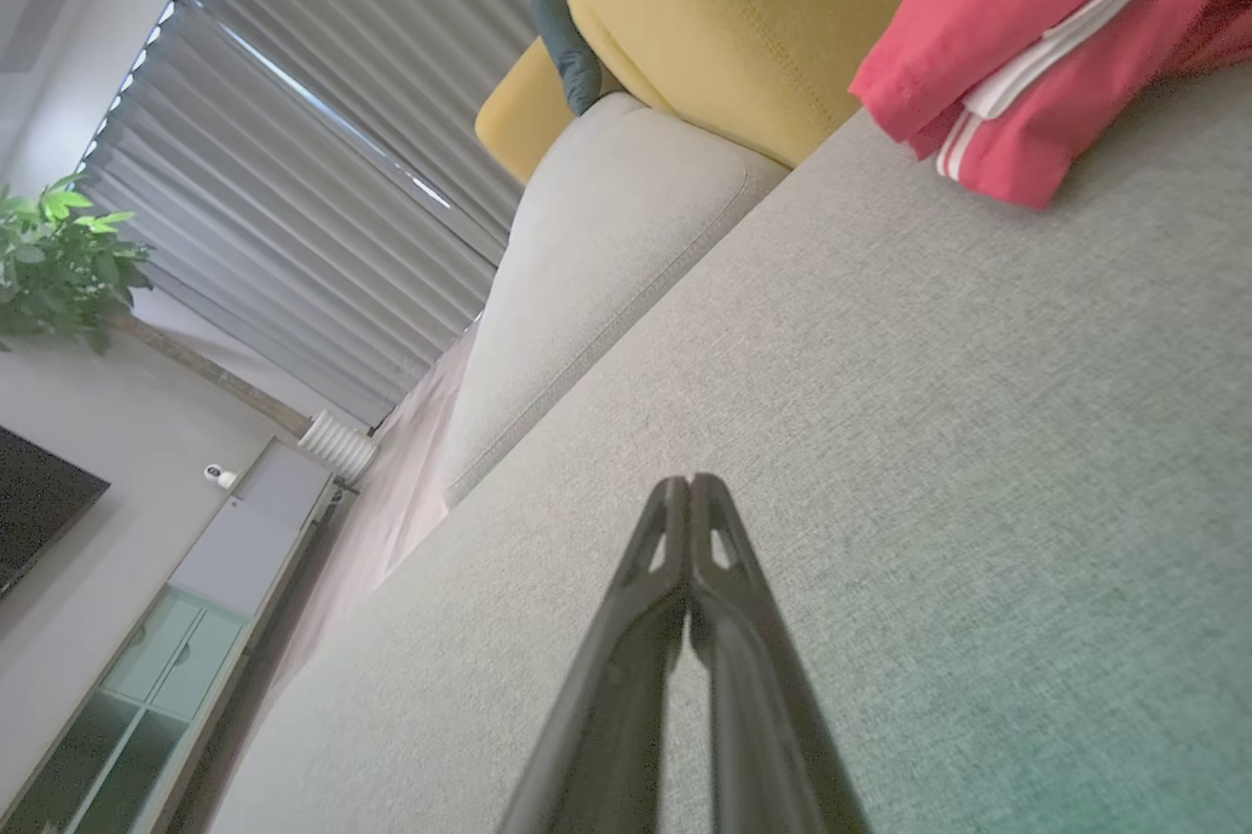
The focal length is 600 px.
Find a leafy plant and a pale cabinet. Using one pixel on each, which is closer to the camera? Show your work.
Leafy plant: pixel (46, 260), depth: about 256.0 cm
Pale cabinet: pixel (150, 641), depth: about 200.9 cm
Comparison: 200.9 < 256.0
Closer to the camera: pale cabinet
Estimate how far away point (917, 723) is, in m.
0.138
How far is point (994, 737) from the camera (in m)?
0.127
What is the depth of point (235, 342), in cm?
372.8
